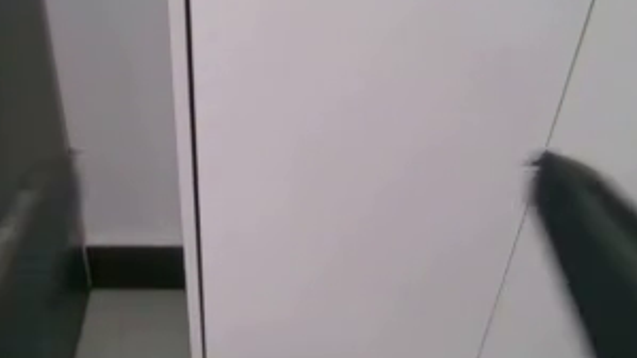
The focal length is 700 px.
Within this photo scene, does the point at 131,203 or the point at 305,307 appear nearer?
the point at 305,307

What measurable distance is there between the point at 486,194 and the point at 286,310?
20.9cm

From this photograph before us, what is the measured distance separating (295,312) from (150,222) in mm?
337

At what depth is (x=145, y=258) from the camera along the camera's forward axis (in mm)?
931

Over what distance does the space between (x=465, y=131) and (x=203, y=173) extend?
20.6 centimetres

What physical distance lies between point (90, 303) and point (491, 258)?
0.562 meters

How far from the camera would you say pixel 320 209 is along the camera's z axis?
0.573 meters

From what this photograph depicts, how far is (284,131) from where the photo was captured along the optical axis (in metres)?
0.527

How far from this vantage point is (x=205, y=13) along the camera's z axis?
46.6 centimetres

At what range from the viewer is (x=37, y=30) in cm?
69.9

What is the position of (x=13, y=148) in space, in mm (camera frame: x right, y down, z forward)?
(-295, -30, 642)

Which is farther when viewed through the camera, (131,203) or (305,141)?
(131,203)

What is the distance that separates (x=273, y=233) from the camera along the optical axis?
0.586 meters

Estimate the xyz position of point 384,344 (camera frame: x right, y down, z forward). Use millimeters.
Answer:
(62, 160, 668)

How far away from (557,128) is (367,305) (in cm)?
22.6

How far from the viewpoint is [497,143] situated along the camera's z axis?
55.1cm

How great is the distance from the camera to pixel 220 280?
2.017 ft

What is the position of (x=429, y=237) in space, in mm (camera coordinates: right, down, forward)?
(93, 51, 598)

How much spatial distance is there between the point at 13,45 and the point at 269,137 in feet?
0.967

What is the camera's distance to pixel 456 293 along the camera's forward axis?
25.06 inches

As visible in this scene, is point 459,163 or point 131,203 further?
point 131,203
